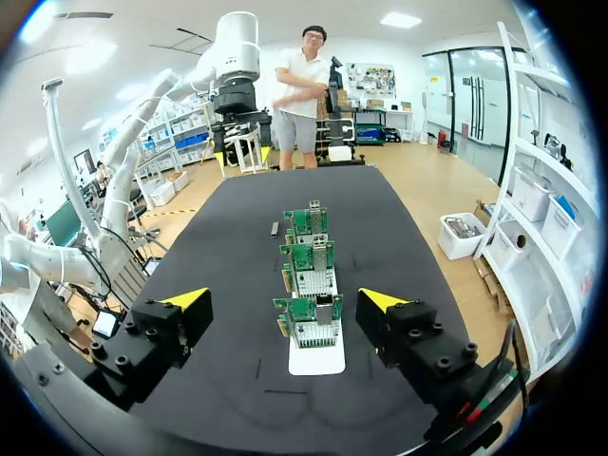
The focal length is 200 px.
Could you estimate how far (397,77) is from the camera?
2.933 meters

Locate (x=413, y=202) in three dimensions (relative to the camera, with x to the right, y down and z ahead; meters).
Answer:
(1.233, -0.200, 1.773)

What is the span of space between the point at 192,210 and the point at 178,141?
2.495 metres

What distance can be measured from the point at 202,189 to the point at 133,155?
236.0 centimetres

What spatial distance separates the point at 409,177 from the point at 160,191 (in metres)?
3.704

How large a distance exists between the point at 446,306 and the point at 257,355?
32.3 cm

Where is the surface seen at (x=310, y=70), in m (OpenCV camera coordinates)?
(0.128, -1.088, 1.136)

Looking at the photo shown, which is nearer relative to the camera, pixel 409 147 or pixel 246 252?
pixel 246 252

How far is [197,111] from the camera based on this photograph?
11.441ft

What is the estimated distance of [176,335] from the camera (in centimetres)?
6.1

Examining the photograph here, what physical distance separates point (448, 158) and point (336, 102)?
2355 mm

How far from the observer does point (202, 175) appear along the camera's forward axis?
3.508 metres

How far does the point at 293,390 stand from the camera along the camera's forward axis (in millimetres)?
201

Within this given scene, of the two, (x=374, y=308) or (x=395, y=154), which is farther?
(x=395, y=154)

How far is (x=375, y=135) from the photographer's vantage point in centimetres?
342.5

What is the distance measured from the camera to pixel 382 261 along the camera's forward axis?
369mm

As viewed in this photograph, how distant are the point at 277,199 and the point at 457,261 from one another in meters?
1.390

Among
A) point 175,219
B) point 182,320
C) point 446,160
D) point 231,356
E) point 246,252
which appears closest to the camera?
point 182,320

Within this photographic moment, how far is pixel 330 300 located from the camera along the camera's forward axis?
161mm

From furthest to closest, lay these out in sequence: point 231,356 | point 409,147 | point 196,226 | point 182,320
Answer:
point 409,147 > point 196,226 > point 231,356 > point 182,320

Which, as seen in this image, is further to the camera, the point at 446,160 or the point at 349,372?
the point at 446,160

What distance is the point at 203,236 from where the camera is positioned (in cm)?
54.3

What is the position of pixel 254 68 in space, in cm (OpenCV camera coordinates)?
(-7.9, -31.8, 32.1)
